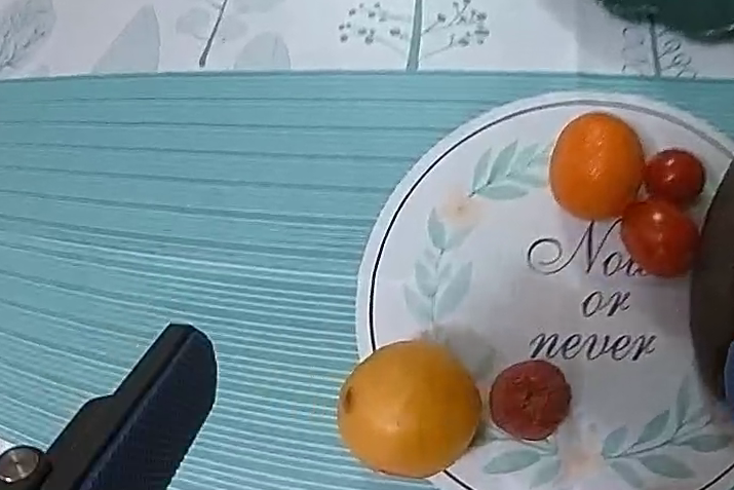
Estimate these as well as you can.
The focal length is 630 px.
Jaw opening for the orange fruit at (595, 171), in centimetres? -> Around 3.9 cm across.
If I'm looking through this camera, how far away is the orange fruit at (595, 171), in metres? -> It's 0.248 m away.
